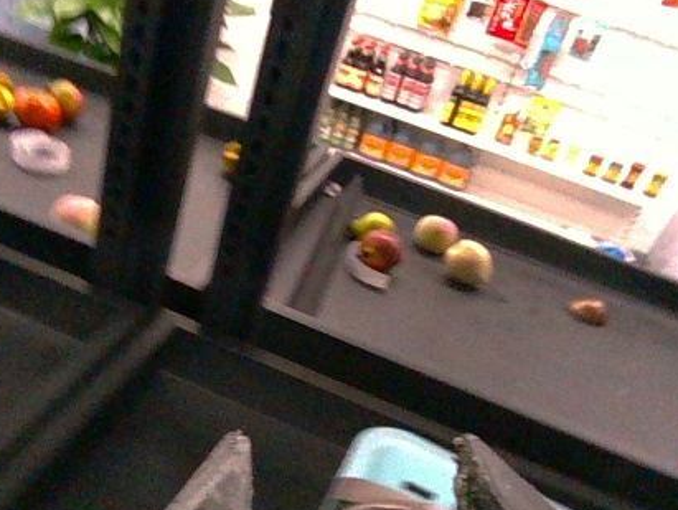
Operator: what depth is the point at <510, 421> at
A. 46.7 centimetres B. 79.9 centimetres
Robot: B
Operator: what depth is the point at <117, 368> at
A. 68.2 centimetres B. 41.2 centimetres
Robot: A
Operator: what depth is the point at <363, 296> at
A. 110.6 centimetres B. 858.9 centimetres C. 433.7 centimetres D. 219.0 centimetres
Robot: A
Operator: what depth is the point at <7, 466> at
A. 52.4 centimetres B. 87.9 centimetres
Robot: A
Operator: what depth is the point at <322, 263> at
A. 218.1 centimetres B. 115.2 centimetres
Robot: B
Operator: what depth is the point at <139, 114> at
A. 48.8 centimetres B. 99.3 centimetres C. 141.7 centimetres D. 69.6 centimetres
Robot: D
